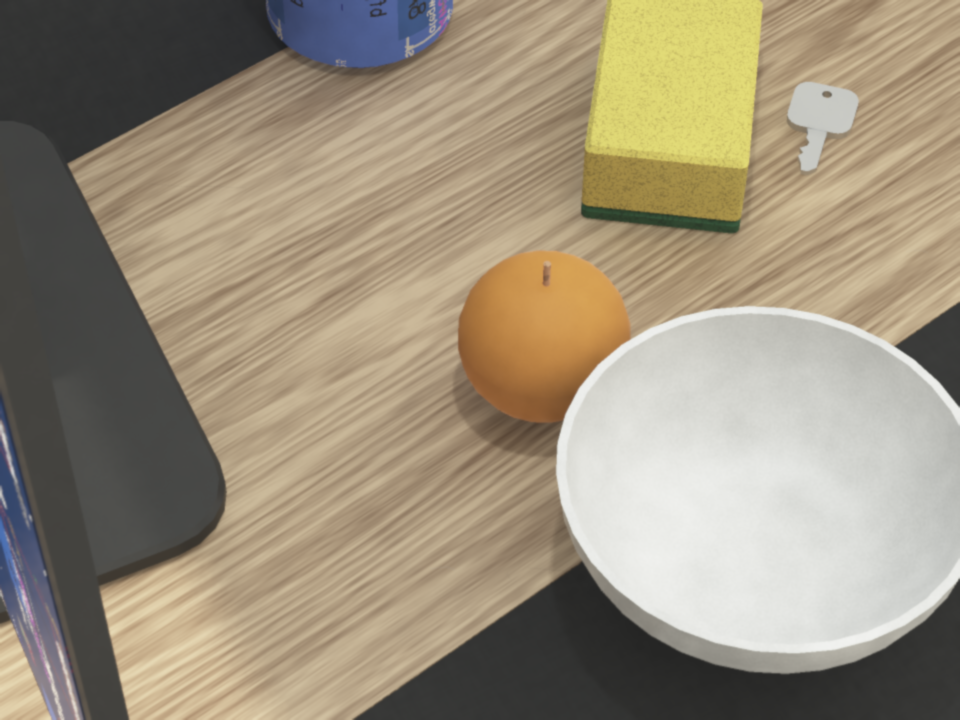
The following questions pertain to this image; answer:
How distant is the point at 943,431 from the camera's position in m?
0.737

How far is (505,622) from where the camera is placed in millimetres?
736

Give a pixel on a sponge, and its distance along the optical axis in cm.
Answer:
(672, 113), 83.2 cm

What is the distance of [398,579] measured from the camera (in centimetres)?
74.5

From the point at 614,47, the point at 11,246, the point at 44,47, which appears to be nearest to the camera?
the point at 11,246

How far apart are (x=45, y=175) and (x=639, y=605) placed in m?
0.309

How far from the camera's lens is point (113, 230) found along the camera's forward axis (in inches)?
33.24

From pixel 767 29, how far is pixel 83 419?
33.3 cm

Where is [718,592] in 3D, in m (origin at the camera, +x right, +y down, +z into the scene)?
(0.079, 0.077, 0.738)

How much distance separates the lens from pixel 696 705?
716mm

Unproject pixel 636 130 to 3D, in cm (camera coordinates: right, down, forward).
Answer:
(5.8, -8.5, 82.6)

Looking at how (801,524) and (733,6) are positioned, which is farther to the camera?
(733,6)

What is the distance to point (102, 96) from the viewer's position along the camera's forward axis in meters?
0.891

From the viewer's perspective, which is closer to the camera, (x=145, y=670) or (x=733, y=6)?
(x=145, y=670)

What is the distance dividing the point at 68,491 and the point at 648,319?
0.424 meters

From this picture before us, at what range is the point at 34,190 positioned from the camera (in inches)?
33.21

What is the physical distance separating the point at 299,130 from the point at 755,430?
22.9 centimetres

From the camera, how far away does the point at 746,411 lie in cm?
77.2
